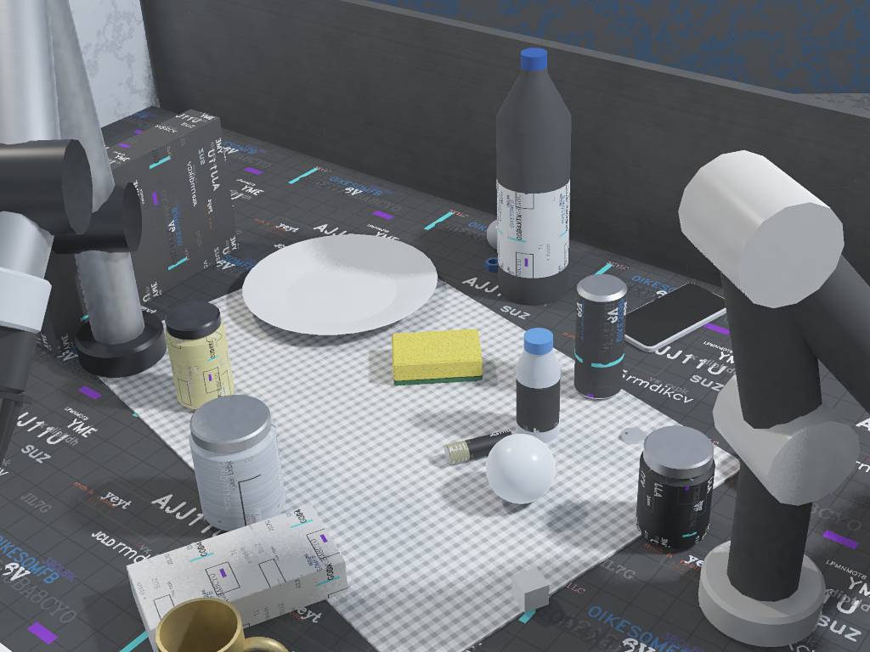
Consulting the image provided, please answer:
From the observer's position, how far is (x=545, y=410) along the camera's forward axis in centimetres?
125.5

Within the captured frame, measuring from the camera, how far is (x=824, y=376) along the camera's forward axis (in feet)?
4.472

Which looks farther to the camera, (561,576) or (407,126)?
(407,126)

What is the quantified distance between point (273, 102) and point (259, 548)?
101.9 centimetres

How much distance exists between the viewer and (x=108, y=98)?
202.6cm

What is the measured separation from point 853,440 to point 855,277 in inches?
5.61

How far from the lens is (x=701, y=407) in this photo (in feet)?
4.343

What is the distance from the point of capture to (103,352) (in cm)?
139.3

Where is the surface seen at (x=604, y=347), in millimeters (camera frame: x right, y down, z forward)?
(180, 23, 1296)

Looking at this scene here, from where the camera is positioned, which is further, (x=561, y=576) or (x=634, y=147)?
(x=634, y=147)

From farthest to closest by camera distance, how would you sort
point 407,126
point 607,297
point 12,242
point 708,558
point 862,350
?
point 407,126, point 607,297, point 708,558, point 12,242, point 862,350

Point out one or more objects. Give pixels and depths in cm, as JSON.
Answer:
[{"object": "phone", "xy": [672, 317], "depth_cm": 146.3}, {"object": "jar", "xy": [198, 353], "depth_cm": 130.3}]

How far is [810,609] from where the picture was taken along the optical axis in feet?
3.373

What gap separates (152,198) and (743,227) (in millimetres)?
894

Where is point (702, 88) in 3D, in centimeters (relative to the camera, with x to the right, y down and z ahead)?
(31.9, -28.3, 145.4)

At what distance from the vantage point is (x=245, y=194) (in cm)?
180.2

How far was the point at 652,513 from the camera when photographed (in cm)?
112.2

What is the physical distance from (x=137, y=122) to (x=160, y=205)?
579 millimetres
